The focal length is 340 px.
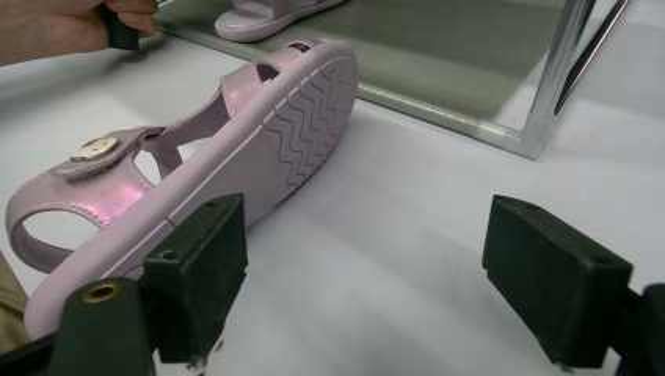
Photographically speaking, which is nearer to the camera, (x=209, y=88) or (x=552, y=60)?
(x=552, y=60)

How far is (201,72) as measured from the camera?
0.297 metres

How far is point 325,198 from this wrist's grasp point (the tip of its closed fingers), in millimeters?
71

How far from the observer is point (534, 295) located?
0.080m

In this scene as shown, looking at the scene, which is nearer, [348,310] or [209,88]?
[348,310]

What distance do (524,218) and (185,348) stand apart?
0.083 metres

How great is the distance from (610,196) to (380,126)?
0.124 meters

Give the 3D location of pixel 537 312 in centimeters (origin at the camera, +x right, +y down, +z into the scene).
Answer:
(4.8, 2.9, 7.8)

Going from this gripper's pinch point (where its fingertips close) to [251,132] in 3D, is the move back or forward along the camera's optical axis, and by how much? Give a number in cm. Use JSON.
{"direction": "forward", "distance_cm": 1.8}

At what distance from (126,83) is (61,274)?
255 millimetres

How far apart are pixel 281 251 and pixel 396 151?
88 mm

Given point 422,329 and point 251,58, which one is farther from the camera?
point 251,58

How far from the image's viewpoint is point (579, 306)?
6.6 cm

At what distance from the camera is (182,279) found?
0.064 metres

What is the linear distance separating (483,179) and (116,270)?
166 mm

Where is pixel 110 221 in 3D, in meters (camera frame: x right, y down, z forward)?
(-0.073, 0.011, 0.112)

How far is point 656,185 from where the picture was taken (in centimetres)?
16.0

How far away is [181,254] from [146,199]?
6.1 centimetres

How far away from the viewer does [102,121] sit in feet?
0.870

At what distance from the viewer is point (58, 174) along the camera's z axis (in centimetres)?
12.1

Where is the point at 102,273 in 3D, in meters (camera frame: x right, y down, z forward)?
(-0.072, 0.027, 0.107)

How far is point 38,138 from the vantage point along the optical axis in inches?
10.26

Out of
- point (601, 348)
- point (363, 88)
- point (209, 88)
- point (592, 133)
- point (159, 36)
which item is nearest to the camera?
point (601, 348)

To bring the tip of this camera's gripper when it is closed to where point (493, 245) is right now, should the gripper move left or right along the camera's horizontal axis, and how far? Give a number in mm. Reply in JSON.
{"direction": "right", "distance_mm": 37}

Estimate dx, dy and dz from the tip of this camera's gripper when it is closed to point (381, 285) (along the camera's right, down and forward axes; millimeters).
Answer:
(13, 36, 34)

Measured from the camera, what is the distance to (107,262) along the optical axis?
0.352ft

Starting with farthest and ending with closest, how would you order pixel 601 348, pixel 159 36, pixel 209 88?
pixel 159 36 → pixel 209 88 → pixel 601 348
